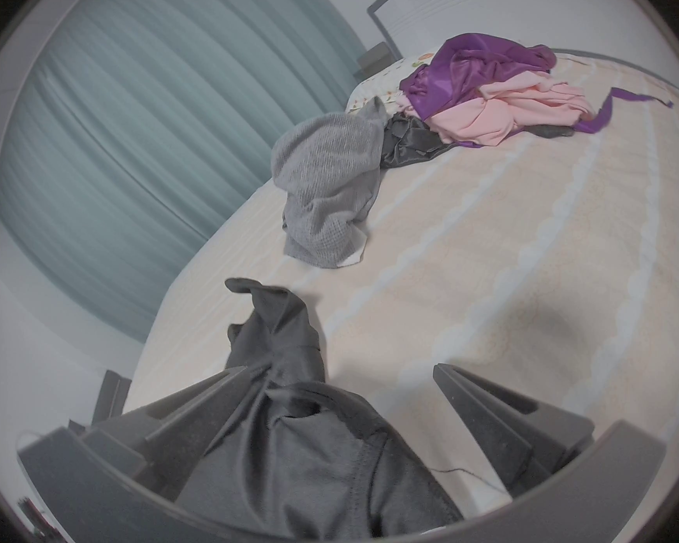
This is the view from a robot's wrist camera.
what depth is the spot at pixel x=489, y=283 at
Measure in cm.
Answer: Estimated at 11.5 centimeters.
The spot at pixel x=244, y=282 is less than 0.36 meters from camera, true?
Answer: Yes
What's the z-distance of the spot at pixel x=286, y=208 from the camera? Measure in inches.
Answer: The depth is 9.0 inches.
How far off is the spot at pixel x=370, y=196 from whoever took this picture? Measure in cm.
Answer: 25.4 centimeters, roughly.
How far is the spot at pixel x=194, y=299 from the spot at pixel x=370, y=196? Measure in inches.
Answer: Roughly 21.6 inches.
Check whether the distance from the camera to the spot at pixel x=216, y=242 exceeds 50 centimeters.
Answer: Yes
